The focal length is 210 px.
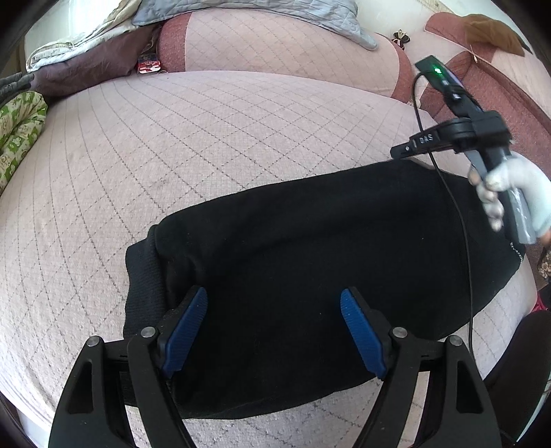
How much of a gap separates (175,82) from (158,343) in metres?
0.437

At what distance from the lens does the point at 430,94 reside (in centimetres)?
46.3

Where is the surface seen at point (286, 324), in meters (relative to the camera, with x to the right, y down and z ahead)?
(0.007, 0.054, 0.114)

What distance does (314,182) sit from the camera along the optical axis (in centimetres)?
16.3

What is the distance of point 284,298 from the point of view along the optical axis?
123 mm

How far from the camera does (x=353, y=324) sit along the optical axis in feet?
0.298

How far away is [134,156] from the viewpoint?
17.9 centimetres

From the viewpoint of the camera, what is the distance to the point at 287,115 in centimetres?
26.3

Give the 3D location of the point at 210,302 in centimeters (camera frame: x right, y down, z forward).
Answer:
(-3.6, 4.1, 11.3)

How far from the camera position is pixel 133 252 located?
119 mm

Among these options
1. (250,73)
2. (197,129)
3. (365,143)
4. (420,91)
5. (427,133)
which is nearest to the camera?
(427,133)

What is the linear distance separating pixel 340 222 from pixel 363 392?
0.408 ft

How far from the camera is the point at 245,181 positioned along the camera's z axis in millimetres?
181

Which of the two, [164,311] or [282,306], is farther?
[282,306]

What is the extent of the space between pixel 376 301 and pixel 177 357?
12.6 centimetres

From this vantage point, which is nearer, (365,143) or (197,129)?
(197,129)

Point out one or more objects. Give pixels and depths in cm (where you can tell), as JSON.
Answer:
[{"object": "black cable", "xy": [462, 221]}, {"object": "pink quilted cushion", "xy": [171, 154], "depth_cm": 18.7}]

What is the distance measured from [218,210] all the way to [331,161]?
145mm
